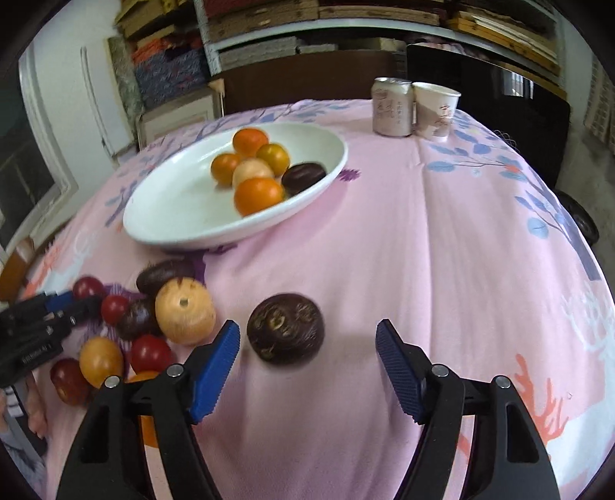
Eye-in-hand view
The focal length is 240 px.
the depth move for the white oval plate located at 178,209 to reach the dark passion fruit located at 285,325, relative to the camera, is closer
To reach the paper cup, the white oval plate located at 178,209 would have to move horizontally in the image, toward the right.
The horizontal direction the white oval plate located at 178,209 must move in the image to reach the dark passion fruit located at 285,325 is right.
The answer for where the dark passion fruit located at 285,325 is vertically in the image relative to the paper cup is down.
the on-screen vertical direction for getting the dark passion fruit located at 285,325 to the white oval plate located at 178,209 is up
